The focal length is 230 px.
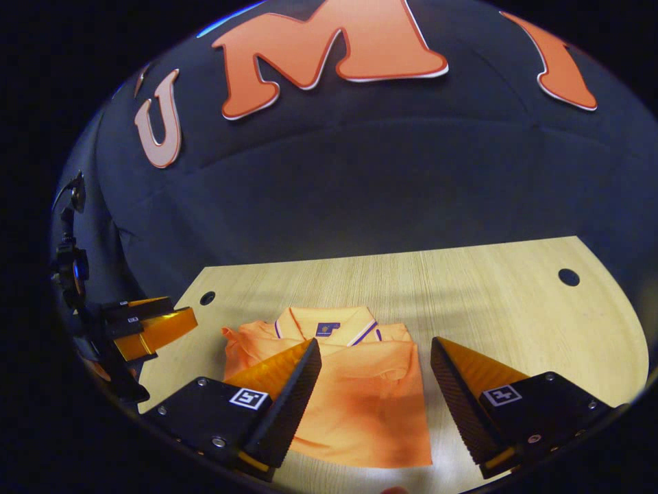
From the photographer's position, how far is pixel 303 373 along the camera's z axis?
108mm

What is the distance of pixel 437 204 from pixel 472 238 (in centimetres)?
13.3

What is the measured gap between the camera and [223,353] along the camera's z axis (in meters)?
0.35

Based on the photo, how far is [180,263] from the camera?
659mm

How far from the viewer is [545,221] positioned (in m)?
0.30

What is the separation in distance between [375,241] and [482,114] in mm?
356

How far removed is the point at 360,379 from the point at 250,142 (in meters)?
0.47

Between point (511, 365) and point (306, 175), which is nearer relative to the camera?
point (511, 365)

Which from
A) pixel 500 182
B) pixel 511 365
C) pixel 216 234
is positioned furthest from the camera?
pixel 216 234

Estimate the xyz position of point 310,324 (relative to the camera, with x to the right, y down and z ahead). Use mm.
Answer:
(-36, 154, 371)

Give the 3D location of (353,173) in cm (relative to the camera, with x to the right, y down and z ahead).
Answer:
(3.8, -14.3, 36.1)

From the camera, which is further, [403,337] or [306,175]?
[306,175]

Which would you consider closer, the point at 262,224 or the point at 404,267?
the point at 404,267

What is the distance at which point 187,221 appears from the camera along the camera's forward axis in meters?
0.55

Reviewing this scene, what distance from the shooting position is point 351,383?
0.25m

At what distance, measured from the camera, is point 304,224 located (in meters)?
0.47

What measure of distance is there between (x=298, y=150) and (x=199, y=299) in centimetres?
50.4

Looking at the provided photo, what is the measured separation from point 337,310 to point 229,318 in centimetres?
25.6

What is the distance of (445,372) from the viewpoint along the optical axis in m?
0.10

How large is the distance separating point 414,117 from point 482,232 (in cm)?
30.2

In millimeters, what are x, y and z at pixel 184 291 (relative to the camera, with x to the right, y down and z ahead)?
(-548, 174, 673)

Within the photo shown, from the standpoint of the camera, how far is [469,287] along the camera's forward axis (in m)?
0.33

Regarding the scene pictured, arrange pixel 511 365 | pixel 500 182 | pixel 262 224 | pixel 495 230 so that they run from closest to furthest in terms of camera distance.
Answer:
pixel 511 365
pixel 500 182
pixel 495 230
pixel 262 224
